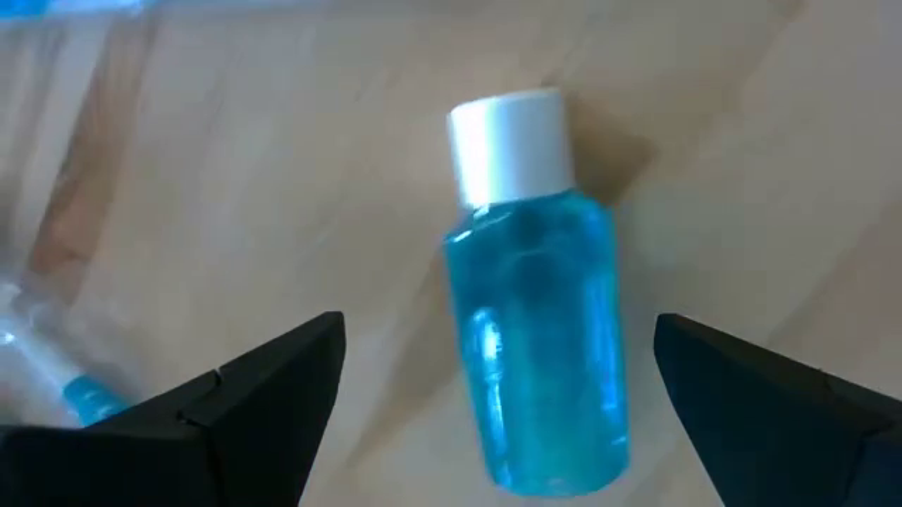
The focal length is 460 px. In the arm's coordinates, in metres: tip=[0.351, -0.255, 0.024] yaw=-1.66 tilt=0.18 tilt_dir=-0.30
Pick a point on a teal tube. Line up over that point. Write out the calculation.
Teal tube: at (533, 304)
Going straight down, the gripper lands at: (496, 337)
Offset right in the picture ≈ 0.006 m
Offset up in the picture ≈ 0.012 m
Picture right, in the arm's axes = (cos(yaw), sin(yaw)) = (cos(-1.66), sin(-1.66)) = (-0.089, -0.996)
Picture up, in the arm's axes = (-sin(yaw), cos(yaw)) = (0.996, -0.089)
Move = offset right × picture right + offset up × picture up = 0.006 × (-0.089, -0.996) + 0.012 × (0.996, -0.089) = (0.011, -0.007) m
New position = tip + move = (0.351, -0.255) + (0.011, -0.007) = (0.362, -0.262) m
Length of the move = √(0.011² + (-0.007)²) = 0.013 m
Already lined up (within 0.02 m)? 0.013 < 0.02, so yes
